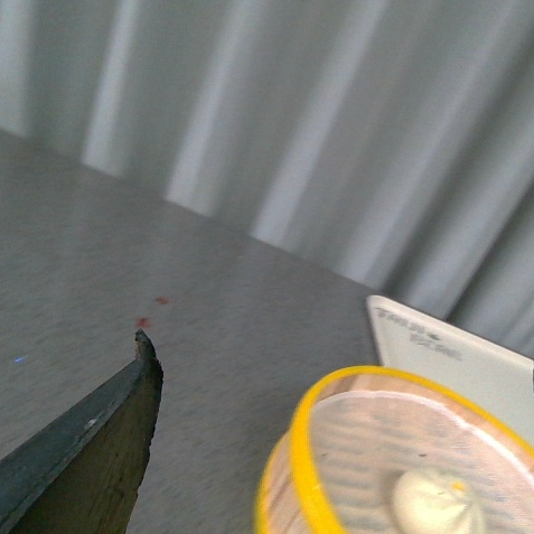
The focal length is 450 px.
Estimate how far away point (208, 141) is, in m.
0.661
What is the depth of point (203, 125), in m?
0.649
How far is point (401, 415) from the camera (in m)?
0.367
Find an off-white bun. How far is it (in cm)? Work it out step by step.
Pixel: (436, 504)
Opposite edges: (392, 501), (478, 501)
Span in the image = 478 − 392 = 86 px
Physical span ≈ 5.1 cm
Depth = focal length × physical span / span in the image = 450 × 5.1 / 86 = 26.7 cm
